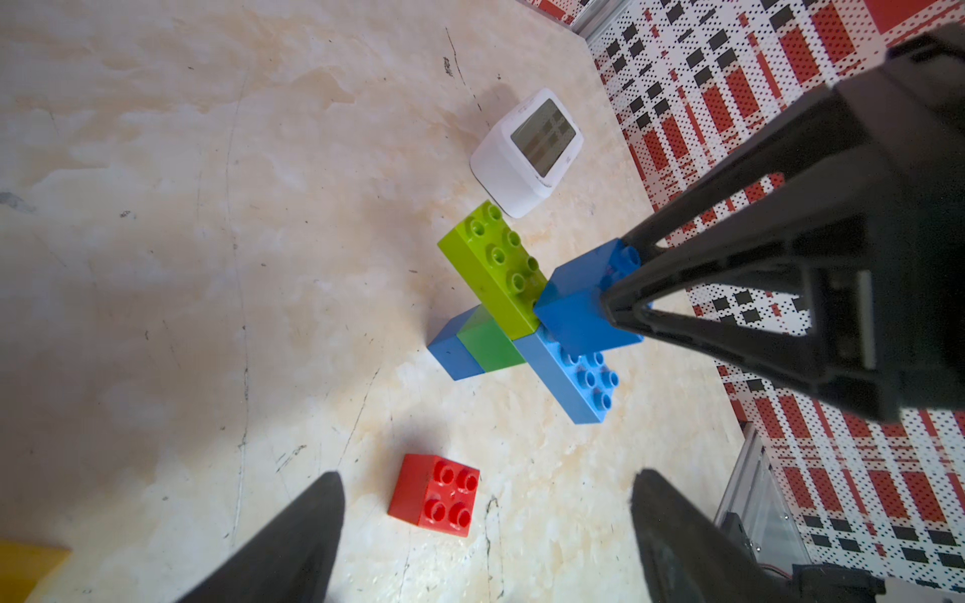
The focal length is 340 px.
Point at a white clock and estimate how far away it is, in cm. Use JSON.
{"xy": [524, 156], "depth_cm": 30.0}
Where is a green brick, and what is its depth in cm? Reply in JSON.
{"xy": [480, 245], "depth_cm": 16.5}
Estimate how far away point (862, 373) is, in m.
0.08
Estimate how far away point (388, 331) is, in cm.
22.6
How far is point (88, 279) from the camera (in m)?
0.15
